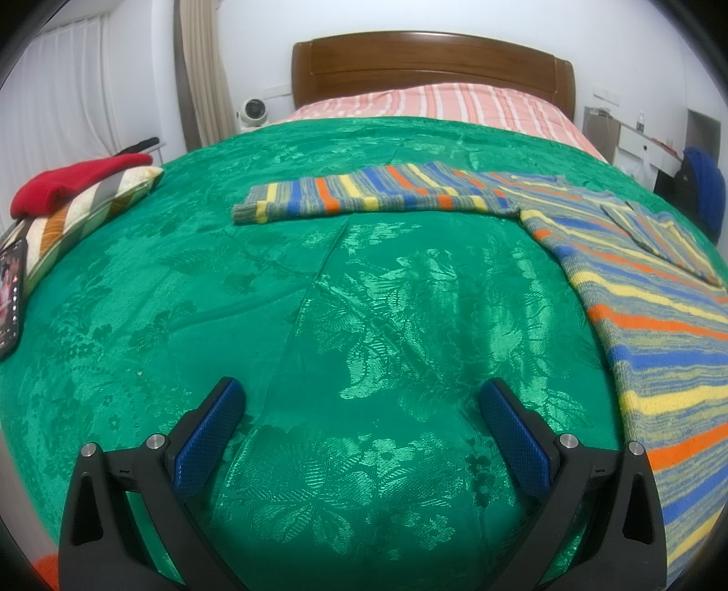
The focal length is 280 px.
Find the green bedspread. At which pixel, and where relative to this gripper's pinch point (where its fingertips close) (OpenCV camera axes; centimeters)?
(364, 318), offset (0.1, -2.8, -1.3)

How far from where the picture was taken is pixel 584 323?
10.8 centimetres

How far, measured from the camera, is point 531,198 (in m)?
0.224

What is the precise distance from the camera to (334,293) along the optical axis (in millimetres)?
130

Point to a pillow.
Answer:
(82, 213)

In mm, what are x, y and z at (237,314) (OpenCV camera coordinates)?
(-57, 6, 121)

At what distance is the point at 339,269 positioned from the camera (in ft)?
0.474

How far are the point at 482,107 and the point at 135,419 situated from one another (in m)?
1.477

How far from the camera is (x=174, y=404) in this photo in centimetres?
8.5

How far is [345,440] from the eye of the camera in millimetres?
79

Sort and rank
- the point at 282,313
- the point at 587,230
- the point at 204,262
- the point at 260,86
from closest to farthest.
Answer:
the point at 282,313 → the point at 204,262 → the point at 587,230 → the point at 260,86

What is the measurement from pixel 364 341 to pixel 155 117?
220.9 cm

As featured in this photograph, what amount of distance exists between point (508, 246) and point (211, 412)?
0.593 feet

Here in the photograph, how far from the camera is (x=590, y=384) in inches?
3.29

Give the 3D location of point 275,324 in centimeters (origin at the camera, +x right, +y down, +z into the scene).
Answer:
(-3.7, 1.0, 11.6)

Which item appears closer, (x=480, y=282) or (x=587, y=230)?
(x=480, y=282)

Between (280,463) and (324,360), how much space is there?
0.042 metres

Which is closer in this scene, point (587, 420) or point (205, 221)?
point (587, 420)

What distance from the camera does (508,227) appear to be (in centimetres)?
18.4
